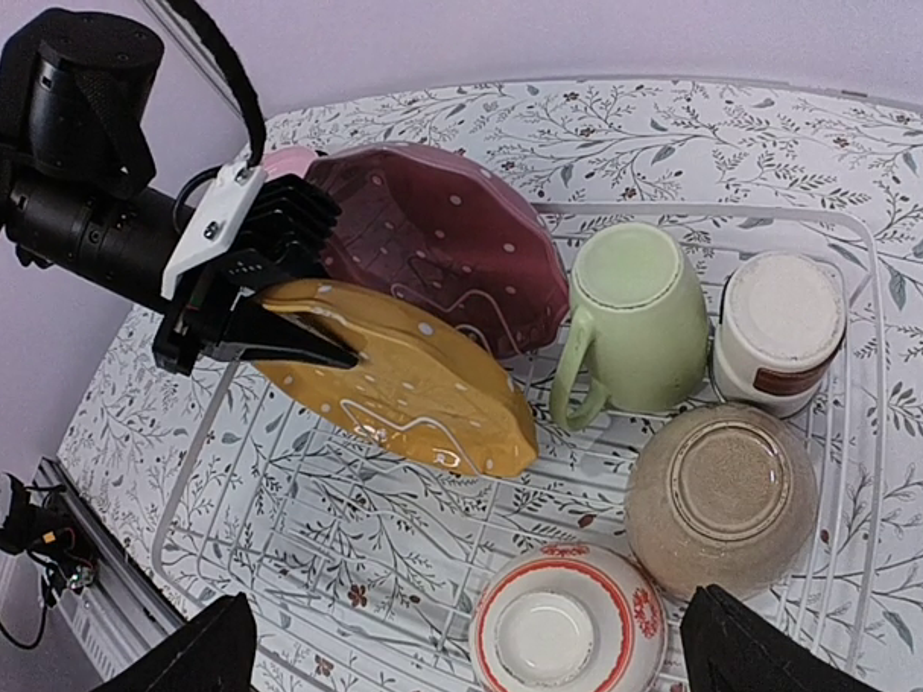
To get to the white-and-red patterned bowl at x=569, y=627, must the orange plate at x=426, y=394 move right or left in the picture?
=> right
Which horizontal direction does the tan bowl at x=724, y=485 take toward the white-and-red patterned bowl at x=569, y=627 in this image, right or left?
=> left
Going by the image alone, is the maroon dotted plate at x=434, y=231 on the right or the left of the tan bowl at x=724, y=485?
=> left
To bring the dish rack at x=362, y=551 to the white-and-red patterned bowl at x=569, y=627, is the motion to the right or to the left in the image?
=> right
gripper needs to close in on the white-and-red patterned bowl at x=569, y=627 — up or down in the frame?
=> down
